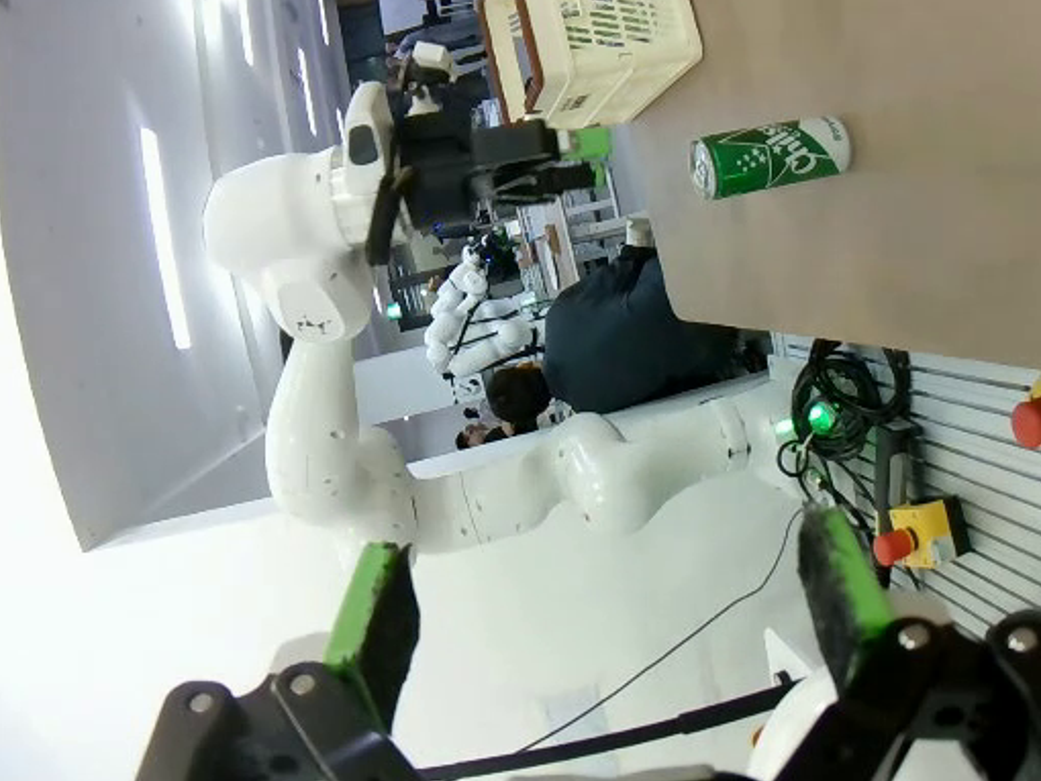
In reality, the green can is five centimetres wide.
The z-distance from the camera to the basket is seventy-eight centimetres.
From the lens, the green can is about fifty-eight centimetres away.
